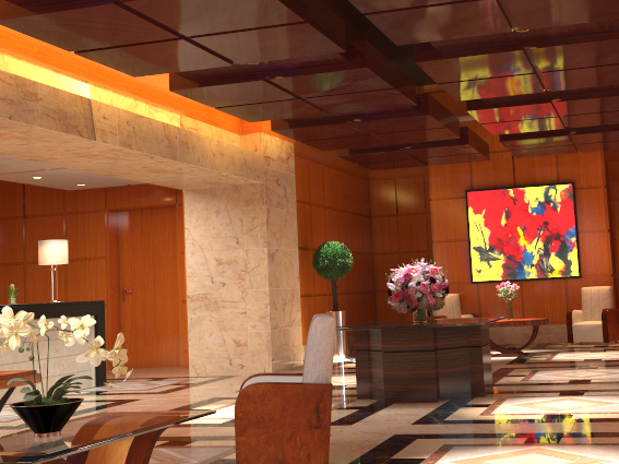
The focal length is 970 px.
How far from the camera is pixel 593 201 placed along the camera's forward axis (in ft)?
56.3

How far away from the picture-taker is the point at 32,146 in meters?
10.1

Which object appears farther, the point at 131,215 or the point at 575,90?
the point at 131,215

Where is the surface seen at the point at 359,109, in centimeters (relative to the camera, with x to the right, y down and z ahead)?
(61, -148, 1166)

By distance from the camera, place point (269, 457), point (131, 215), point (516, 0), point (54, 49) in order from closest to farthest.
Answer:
1. point (269, 457)
2. point (516, 0)
3. point (54, 49)
4. point (131, 215)

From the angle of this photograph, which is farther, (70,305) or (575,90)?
(70,305)

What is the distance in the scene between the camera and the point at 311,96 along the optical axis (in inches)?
424

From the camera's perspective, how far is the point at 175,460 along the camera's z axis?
22.4ft

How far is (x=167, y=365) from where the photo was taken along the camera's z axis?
53.9 feet

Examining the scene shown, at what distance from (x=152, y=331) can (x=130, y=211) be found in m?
2.08

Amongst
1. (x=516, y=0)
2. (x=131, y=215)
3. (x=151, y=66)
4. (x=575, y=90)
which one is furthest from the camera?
(x=131, y=215)

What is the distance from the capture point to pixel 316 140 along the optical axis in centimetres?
1389

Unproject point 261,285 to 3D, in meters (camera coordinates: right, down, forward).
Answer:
(-0.69, 0.77, 14.13)

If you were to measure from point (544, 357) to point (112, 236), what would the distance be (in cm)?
745

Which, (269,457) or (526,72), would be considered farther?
(526,72)

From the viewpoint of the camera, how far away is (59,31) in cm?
779

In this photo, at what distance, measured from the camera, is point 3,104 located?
853 centimetres

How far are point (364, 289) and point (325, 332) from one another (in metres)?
14.2

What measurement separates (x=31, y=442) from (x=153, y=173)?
8242mm

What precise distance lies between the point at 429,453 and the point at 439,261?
38.5 feet

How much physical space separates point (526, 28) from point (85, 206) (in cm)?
1025

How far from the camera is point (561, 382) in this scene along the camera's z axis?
10.4 metres

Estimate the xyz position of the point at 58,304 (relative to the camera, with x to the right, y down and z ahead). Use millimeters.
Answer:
(-3144, 897, 12413)
